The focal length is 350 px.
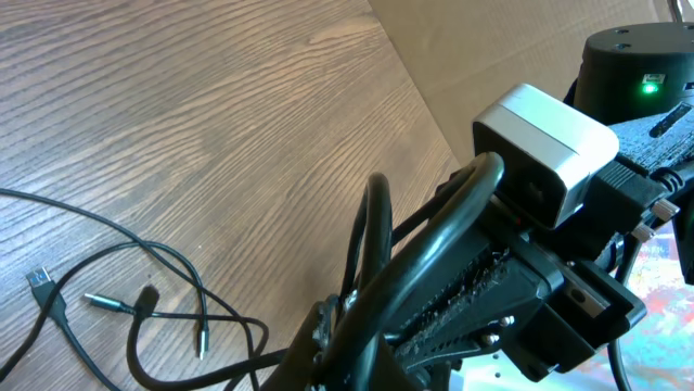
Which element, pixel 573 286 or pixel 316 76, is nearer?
pixel 573 286

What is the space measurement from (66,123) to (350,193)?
37.0cm

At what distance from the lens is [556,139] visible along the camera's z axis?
11.8 cm

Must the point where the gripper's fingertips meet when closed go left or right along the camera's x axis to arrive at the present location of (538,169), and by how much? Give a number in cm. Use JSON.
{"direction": "right", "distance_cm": 6.7}

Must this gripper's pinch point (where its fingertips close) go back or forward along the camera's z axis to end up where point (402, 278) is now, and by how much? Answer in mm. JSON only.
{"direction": "back", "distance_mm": 35}

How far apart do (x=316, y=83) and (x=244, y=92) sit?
0.469 ft

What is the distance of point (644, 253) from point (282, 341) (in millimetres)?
853

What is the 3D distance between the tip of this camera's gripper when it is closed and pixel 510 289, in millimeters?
87

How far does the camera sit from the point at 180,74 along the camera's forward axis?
0.413 m

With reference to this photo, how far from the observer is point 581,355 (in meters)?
0.161

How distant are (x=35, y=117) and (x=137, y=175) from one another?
92 mm

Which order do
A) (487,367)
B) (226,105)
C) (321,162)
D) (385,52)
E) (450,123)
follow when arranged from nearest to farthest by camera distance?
(487,367) → (226,105) → (321,162) → (385,52) → (450,123)

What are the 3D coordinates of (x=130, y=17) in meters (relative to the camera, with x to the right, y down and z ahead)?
(-0.241, -0.198, 0.387)

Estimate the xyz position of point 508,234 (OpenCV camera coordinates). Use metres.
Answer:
(0.073, 0.017, 0.161)

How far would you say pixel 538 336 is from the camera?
0.561 ft

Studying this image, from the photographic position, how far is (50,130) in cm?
31.4

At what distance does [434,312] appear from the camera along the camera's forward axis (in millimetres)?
156

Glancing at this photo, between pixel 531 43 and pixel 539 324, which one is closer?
pixel 539 324

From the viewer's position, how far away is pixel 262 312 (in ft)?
1.373

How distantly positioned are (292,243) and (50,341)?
25.7 cm

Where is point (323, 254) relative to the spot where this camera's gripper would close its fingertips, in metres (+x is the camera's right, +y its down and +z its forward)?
(-0.034, 0.050, 0.408)

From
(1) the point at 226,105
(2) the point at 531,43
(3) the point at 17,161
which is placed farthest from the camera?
(2) the point at 531,43

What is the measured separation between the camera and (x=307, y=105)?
21.66 inches

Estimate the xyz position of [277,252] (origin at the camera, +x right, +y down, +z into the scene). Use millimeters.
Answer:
(-91, 72, 451)

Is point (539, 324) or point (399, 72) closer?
point (539, 324)

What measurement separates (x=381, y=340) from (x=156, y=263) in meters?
0.345

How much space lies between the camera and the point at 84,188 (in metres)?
0.321
